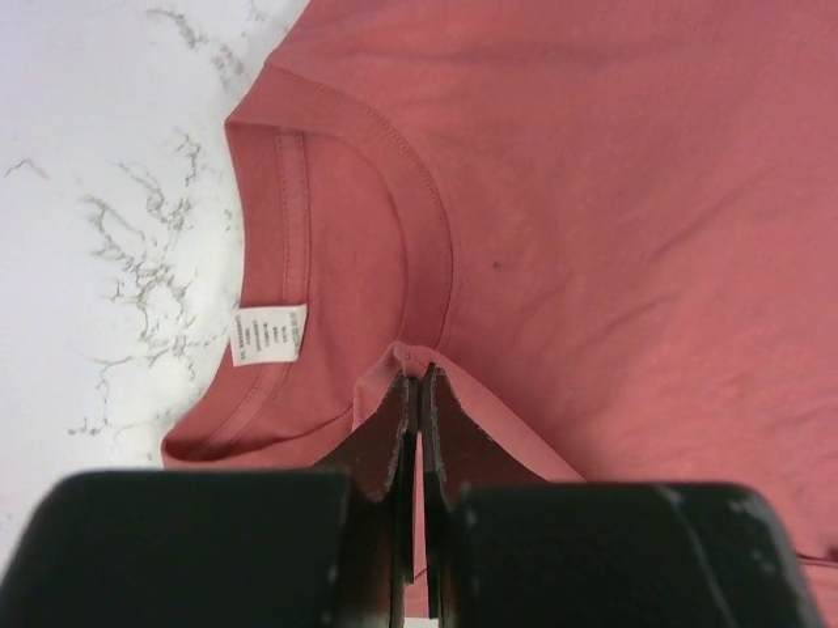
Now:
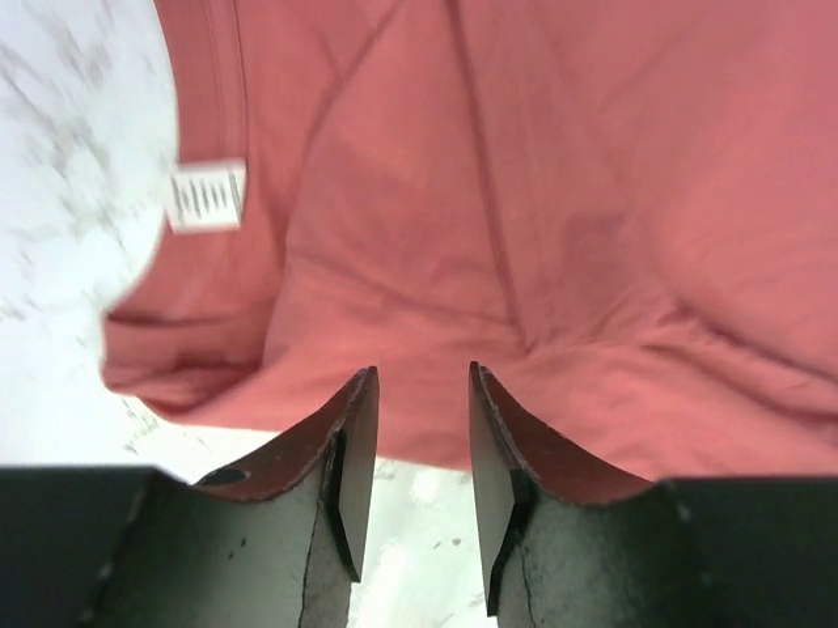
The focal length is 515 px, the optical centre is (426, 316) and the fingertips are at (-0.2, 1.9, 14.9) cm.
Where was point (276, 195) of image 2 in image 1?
[333, 334]
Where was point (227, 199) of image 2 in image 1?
[287, 334]
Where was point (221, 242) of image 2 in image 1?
[278, 372]
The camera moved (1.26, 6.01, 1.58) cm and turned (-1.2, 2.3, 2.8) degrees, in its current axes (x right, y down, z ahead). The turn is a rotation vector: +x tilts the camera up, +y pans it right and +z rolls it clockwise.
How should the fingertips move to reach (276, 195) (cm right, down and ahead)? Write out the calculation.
In image 1: (333, 334)
Lens distortion: small
With the camera's turn undone = (333, 334) rotated by (1.2, -2.3, -2.8) degrees = (312, 328)
Disparity in y = 328 - 195 = 133 px
Pixels from centre = 328 - 316 = 12 px
Depth = (focal length * move down - pixels from centre * move ahead) / disparity = (515 * 6.01 - 12 * 1.58) / 133 = (3095.15 - 18.96) / 133 = 3076.19 / 133 = 23.1 cm
Right of the camera = (x - centre x) * depth / focal length = (276 - 426) * 23.1 / 515 = -6.7 cm
Down from the camera = (y - centre y) * depth / focal length = (195 - 316) * 23.1 / 515 = -5.4 cm
Offset = (right, down, depth) - fingertips = (-6.7, -5.4, 23.1) - (-0.2, 1.9, 14.9) = (-6.5, -7.3, 8.2) cm
Between the fingers? no
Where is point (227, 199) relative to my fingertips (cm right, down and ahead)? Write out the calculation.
In image 1: (287, 334)
Lens distortion: small
With the camera's turn undone = (287, 334) rotated by (1.2, -2.3, -2.8) degrees = (265, 331)
Disparity in y = 331 - 199 = 132 px
Pixels from centre = 331 - 316 = 15 px
Depth = (focal length * move down - pixels from centre * move ahead) / disparity = (515 * 6.01 - 15 * 1.58) / 132 = (3095.15 - 23.7) / 132 = 3071.45 / 132 = 23.3 cm
Right of the camera = (x - centre x) * depth / focal length = (227 - 426) * 23.3 / 515 = -9.0 cm
Down from the camera = (y - centre y) * depth / focal length = (199 - 316) * 23.3 / 515 = -5.3 cm
Offset = (right, down, depth) - fingertips = (-9.0, -5.3, 23.3) - (-0.2, 1.9, 14.9) = (-8.8, -7.2, 8.4) cm
Between the fingers? no
